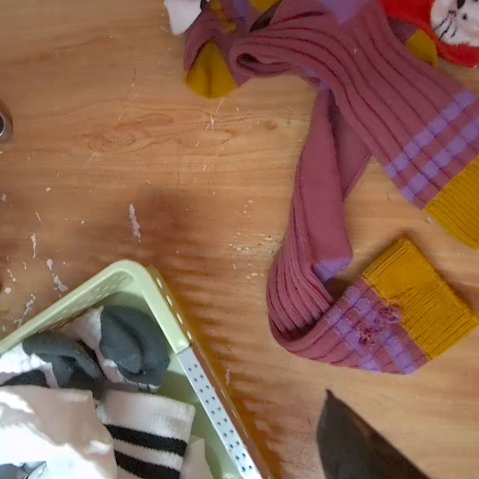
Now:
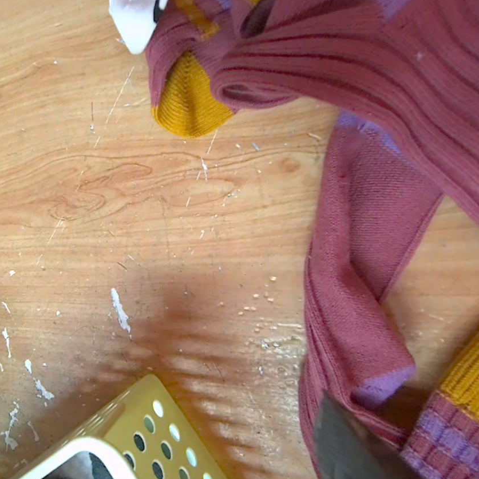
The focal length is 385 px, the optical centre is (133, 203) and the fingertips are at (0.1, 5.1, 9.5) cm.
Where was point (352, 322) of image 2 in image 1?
[320, 221]
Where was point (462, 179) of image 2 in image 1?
[374, 133]
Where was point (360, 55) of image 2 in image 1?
[323, 42]
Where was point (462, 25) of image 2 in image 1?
[380, 40]
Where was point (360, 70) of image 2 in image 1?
[323, 51]
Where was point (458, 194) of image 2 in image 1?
[371, 142]
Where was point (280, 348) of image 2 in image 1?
[250, 251]
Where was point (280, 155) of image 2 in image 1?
[265, 118]
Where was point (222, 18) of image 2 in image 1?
[239, 21]
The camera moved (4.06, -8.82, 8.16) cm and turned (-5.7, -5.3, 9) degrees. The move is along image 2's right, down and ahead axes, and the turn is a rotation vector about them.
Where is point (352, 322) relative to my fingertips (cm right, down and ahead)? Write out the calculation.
In image 1: (320, 221)
Lens distortion: small
Without the rotation = (320, 221) rotated by (5.7, 5.3, -9) degrees = (364, 149)
Shift in y = 149 − 322 = -173 px
Pixels from centre = 149 − 203 = -54 px
Depth = (focal length × move down − pixels from centre × move ahead) / shift = (385 × (-8.82) − (-54) × 8.16) / (-173) = (-3395.7 − (-440.64)) / (-173) = -2955.06 / (-173) = 17.1 cm
Right of the camera ≈ 9.7 cm
Down from the camera ≈ 5.0 cm
Offset = (right, down, depth) − fingertips = (9.7, 5.0, 17.1) − (0.1, 5.1, 9.5) = (9.6, -0.1, 7.6) cm
If I closed now, would that point be between the fingertips? no
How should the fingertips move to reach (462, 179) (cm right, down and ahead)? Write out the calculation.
In image 1: (374, 133)
Lens distortion: small
Without the rotation = (374, 133) rotated by (5.7, 5.3, -9) degrees = (416, 43)
Shift in y = 43 − 179 = -136 px
Pixels from centre = 43 − 203 = -160 px
Depth = (focal length × move down − pixels from centre × move ahead) / shift = (385 × (-8.82) − (-160) × 8.16) / (-136) = (-3395.7 − (-1305.6)) / (-136) = -2090.1 / (-136) = 15.4 cm
Right of the camera = (x − centre x) × depth / focal length = (462 − 133) × 15.4 / 385 = 13.2 cm
Down from the camera = (y − centre y) × depth / focal length = (179 − 203) × 15.4 / 385 = -1.0 cm
Offset = (right, down, depth) − fingertips = (13.2, -1.0, 15.4) − (0.1, 5.1, 9.5) = (13.1, -6.1, 5.9) cm
If I closed now, would that point be between the fingertips? no
